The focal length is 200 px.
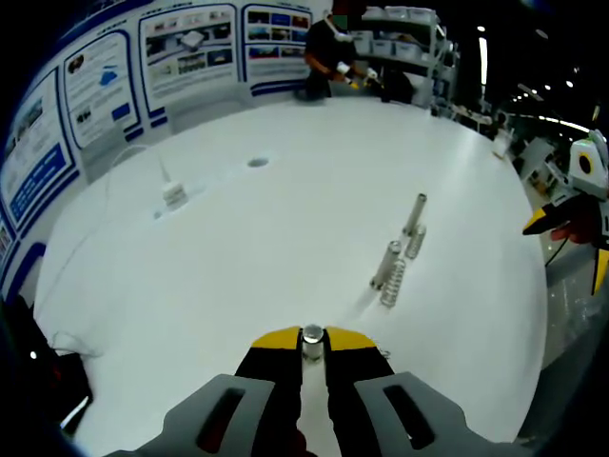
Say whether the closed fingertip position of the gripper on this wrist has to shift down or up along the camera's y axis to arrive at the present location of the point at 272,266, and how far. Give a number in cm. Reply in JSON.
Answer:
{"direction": "up", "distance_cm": 2.5}

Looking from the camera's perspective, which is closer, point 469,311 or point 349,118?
point 469,311

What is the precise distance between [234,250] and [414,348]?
0.21 m

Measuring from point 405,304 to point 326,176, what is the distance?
0.24 m

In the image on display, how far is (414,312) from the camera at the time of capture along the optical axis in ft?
0.54

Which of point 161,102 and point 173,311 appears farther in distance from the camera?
point 161,102

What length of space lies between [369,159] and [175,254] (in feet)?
1.26

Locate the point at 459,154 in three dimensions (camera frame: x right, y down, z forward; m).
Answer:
(0.497, -0.258, 0.488)

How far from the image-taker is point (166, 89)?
1.08 m

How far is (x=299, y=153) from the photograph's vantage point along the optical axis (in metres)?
0.40

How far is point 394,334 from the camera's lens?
150 millimetres

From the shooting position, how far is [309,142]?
0.45m

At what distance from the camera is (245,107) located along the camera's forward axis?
2.682 ft

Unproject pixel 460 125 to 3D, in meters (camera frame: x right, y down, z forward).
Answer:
(1.127, -0.799, 1.014)

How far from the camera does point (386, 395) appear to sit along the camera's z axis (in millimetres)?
50

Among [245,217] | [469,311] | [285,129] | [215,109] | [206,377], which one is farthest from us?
[215,109]

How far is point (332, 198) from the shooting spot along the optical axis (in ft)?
0.94

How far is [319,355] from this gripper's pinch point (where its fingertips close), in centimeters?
4.1

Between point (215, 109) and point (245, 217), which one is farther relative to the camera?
point (215, 109)

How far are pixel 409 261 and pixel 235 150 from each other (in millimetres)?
420

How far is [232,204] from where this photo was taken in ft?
0.91

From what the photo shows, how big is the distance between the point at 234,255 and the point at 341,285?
118mm

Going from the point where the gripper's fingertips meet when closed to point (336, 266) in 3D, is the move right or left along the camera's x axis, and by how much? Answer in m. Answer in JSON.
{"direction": "right", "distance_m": 0.026}

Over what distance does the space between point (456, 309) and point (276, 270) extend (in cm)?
19.7

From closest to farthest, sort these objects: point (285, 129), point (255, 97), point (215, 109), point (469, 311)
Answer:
point (469, 311), point (285, 129), point (215, 109), point (255, 97)

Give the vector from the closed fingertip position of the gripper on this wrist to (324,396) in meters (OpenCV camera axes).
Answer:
(0.009, 0.065, 0.001)

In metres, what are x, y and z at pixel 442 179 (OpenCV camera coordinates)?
(0.282, -0.113, 0.346)
